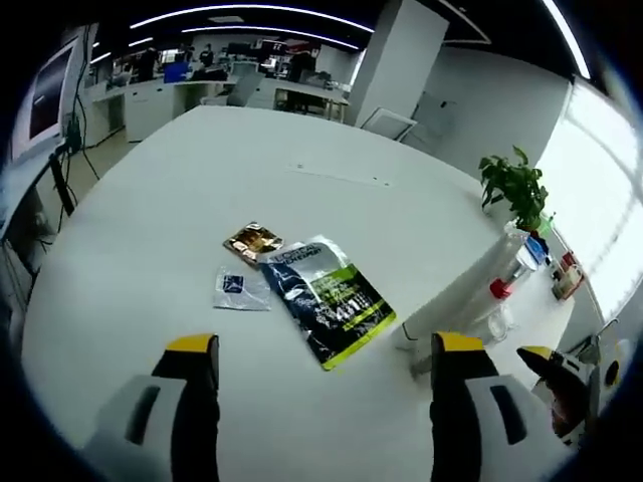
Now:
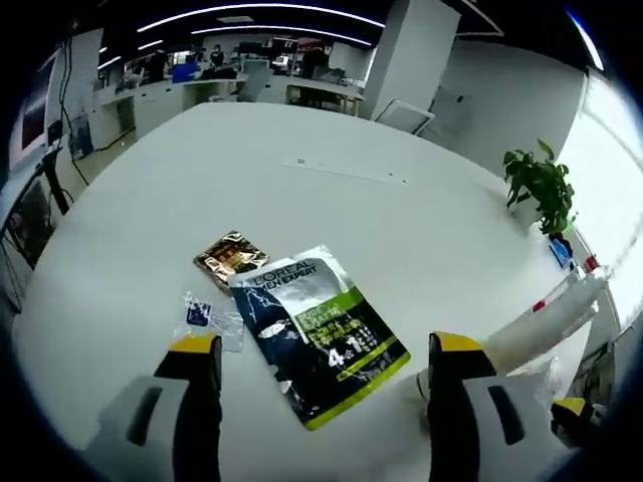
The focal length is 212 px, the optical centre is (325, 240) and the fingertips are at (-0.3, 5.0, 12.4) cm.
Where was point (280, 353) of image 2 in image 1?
[301, 310]
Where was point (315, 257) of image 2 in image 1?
[320, 242]
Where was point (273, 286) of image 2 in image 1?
[291, 262]
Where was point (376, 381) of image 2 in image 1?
[372, 331]
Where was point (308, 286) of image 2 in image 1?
[317, 262]
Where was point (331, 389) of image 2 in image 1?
[340, 336]
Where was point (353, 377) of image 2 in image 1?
[355, 328]
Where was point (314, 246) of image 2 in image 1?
[318, 234]
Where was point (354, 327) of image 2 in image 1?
[352, 292]
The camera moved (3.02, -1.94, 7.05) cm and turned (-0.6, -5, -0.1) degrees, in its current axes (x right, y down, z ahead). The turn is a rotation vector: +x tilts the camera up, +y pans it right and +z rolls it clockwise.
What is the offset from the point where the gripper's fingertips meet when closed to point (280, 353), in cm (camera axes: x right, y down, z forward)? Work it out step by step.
Same point in image 1: (301, 310)
Lens distortion: too large to triangulate
Estimated depth ≈ 15.6 cm
Right of the camera ≈ -3.7 cm
Down from the camera ≈ 9.4 cm
From the fingertips = (right, down, depth) - fingertips = (-3.7, 9.4, 15.6) - (-0.3, 5.0, 12.4) = (-3.4, 4.4, 3.2) cm
Is that point where the fingertips would close? no
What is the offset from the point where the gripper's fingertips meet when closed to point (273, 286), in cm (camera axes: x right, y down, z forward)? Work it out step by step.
Same point in image 1: (291, 262)
Lens distortion: small
Corrected for the turn = (291, 262) rotated by (0.6, 5, 0.1) degrees = (310, 260)
Disparity in x = 310 - 273 = 37 px
Pixels from centre = 310 - 325 = -15 px
Depth = (focal length · move right - pixels from centre · move ahead) / disparity = (212 · 3.02 - (-15) · 7.05) / 37 = (640.24 - (-105.75)) / 37 = 745.99 / 37 = 20.2 cm
Right of the camera ≈ -5.1 cm
Down from the camera ≈ 4.5 cm
From the fingertips = (right, down, depth) - fingertips = (-5.1, 4.5, 20.2) - (-0.3, 5.0, 12.4) = (-4.8, -0.5, 7.8) cm
Is that point where the fingertips would close? no
